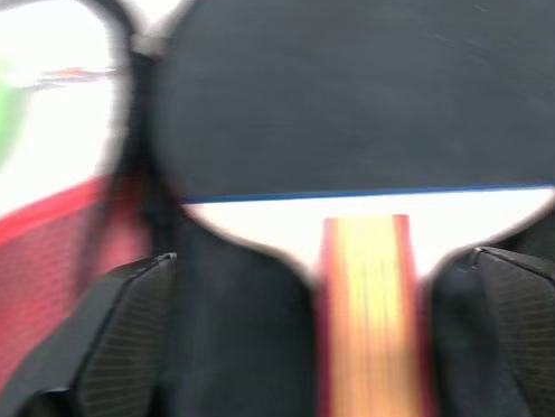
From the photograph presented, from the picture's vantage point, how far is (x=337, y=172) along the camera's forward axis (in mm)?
151

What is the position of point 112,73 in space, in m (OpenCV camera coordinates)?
(-0.074, -0.061, 0.200)

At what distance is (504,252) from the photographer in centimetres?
9.6

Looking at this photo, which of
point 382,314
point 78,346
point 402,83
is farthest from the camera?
point 402,83

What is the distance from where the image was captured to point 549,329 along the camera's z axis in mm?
74

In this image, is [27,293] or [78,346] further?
[27,293]

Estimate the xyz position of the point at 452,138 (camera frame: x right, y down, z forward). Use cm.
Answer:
(5.9, -2.4, 14.9)

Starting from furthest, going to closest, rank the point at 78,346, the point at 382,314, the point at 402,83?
the point at 402,83 > the point at 382,314 > the point at 78,346

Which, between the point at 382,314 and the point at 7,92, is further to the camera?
the point at 7,92

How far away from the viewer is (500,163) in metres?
0.14

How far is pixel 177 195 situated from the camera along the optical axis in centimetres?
16.1

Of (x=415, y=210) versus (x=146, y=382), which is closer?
(x=146, y=382)

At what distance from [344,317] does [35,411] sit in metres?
0.08

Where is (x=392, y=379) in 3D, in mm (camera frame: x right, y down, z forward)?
(27, 40, 101)

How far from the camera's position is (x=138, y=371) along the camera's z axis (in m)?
0.08

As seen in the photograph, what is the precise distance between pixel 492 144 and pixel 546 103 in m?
0.03

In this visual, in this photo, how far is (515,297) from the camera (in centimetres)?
8.6

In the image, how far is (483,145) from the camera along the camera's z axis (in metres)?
0.15

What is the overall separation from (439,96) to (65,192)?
14.5cm

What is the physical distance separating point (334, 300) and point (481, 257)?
0.04 m

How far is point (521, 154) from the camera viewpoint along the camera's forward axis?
0.469 ft

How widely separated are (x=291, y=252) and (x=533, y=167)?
8.2 cm
